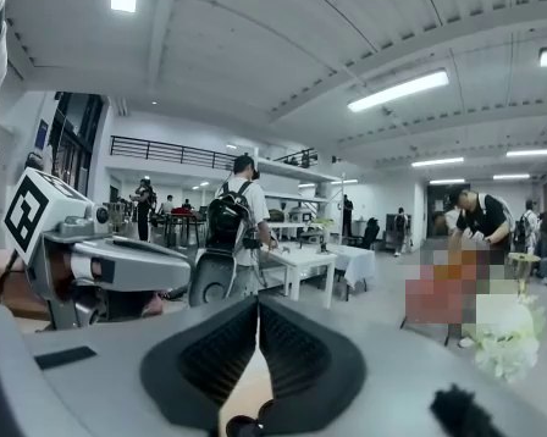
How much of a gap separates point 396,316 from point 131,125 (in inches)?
357.00

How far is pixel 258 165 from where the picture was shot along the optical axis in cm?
253.8

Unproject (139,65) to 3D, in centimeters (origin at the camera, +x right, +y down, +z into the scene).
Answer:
(-161.0, -184.4, 146.0)

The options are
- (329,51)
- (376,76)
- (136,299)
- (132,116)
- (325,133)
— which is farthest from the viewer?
(132,116)

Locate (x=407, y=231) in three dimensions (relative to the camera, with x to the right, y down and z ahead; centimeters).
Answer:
(433.6, 47.0, 529.2)

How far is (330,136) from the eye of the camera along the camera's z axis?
3.842 meters

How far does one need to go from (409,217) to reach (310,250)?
494.1cm

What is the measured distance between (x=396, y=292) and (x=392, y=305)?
571 mm

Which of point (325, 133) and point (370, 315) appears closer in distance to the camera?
point (370, 315)

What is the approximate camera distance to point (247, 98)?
8.227ft

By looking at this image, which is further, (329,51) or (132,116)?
(132,116)

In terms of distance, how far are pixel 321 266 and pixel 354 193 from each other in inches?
167.45

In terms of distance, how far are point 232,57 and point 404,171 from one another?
19.211ft

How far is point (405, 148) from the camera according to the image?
3.924 m

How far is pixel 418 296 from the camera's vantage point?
1.477 m

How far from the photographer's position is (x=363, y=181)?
604.8cm

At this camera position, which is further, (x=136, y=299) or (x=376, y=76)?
(x=376, y=76)

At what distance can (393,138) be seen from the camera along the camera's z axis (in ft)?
10.226

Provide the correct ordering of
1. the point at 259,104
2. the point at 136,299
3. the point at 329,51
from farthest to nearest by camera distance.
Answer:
the point at 259,104 → the point at 329,51 → the point at 136,299

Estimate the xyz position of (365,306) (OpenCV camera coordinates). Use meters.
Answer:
(1.278, 1.235, 2.309)

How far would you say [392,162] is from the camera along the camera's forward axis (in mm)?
4793

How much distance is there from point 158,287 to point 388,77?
2905 millimetres

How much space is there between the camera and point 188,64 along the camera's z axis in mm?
1669
